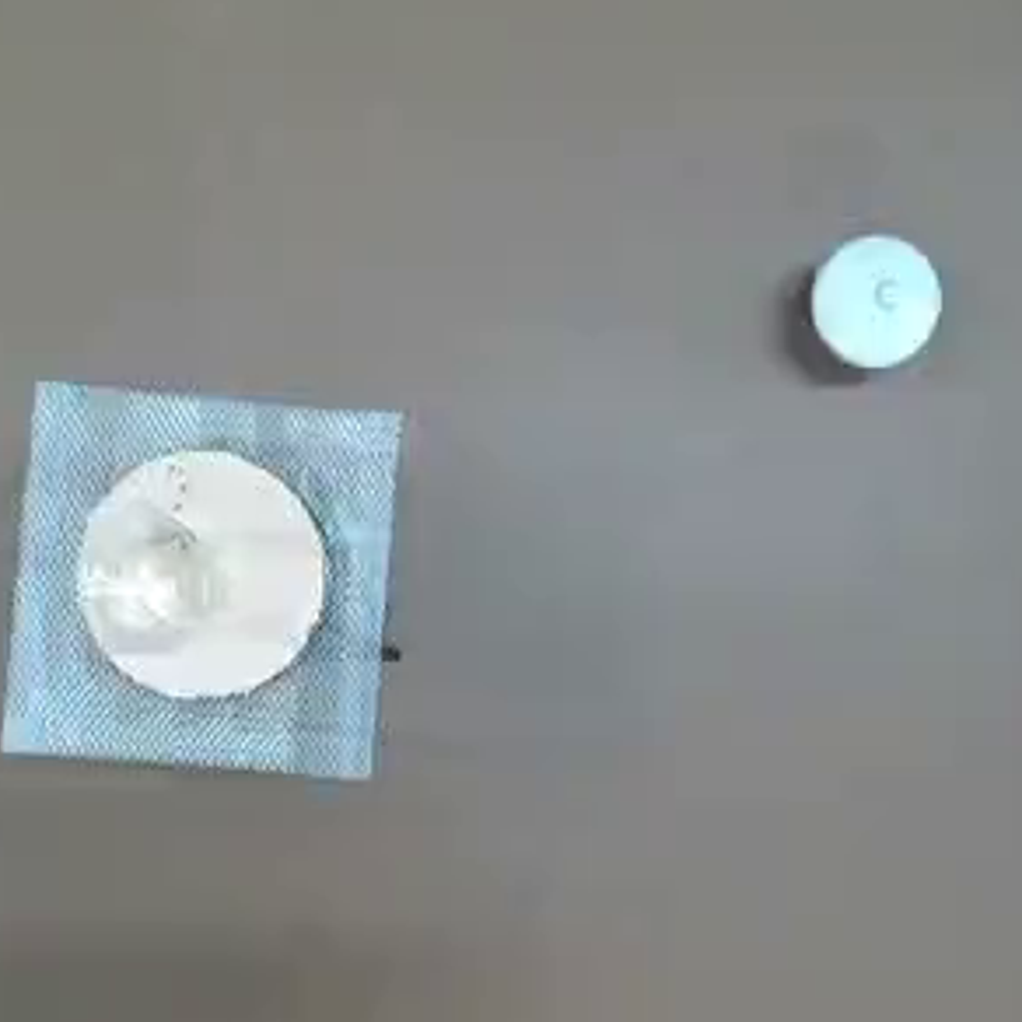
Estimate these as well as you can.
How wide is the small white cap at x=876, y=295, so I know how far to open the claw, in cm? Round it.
5 cm
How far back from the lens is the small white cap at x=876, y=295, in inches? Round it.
22 in
